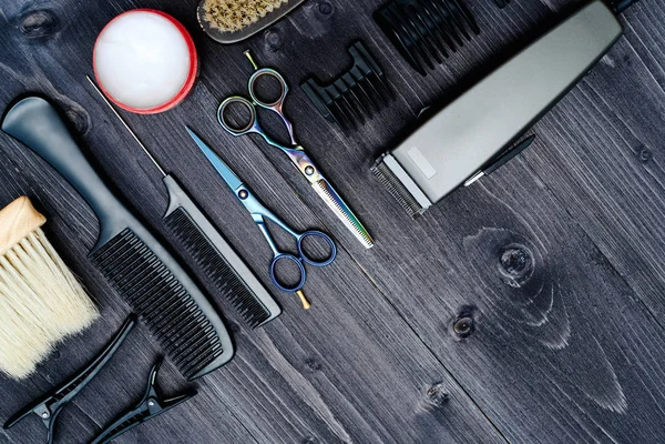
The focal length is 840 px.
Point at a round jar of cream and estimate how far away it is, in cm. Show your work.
Location: (145, 61)
Edges: (105, 26), (184, 97)
Apparent size = √((184 - 105)² + (97 - 26)²) = 106 px
True size ≈ 7.3 cm
Depth = focal length × true size / apparent size = 840 × 7.3 / 106 = 57.8 cm
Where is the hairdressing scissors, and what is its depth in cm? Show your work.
Location: (293, 149)
Edges: (246, 51), (370, 246)
Apparent size = √((370 - 246)² + (246 - 51)²) = 231 px
True size ≈ 16.8 cm
Depth = focal length × true size / apparent size = 840 × 16.8 / 231 = 61.1 cm
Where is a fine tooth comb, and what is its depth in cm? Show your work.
Location: (210, 248)
Edges: (88, 77), (265, 323)
Apparent size = √((265 - 88)² + (323 - 77)²) = 303 px
True size ≈ 22.4 cm
Depth = focal length × true size / apparent size = 840 × 22.4 / 303 = 62.1 cm
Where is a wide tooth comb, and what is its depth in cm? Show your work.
Location: (157, 299)
Edges: (110, 241), (210, 362)
Apparent size = √((210 - 110)² + (362 - 241)²) = 157 px
True size ≈ 11.6 cm
Depth = focal length × true size / apparent size = 840 × 11.6 / 157 = 62.1 cm
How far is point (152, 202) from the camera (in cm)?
62.4
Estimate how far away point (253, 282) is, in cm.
62.2
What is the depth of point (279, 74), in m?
0.605
